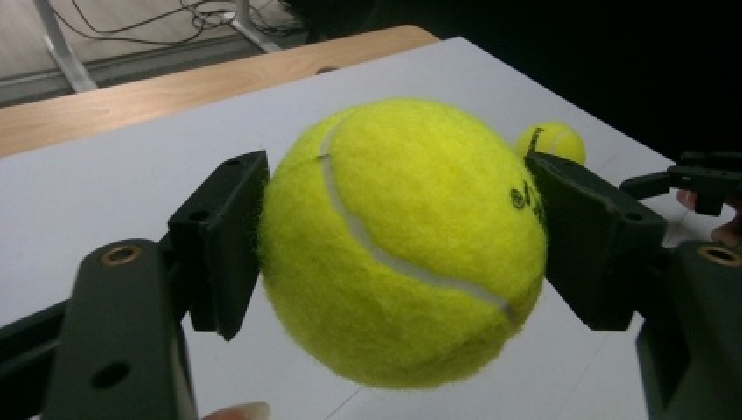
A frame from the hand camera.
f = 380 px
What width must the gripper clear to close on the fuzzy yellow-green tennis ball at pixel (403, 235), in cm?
Approx. 5.4 cm.
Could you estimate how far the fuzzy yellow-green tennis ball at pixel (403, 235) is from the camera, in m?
Approx. 0.059 m.
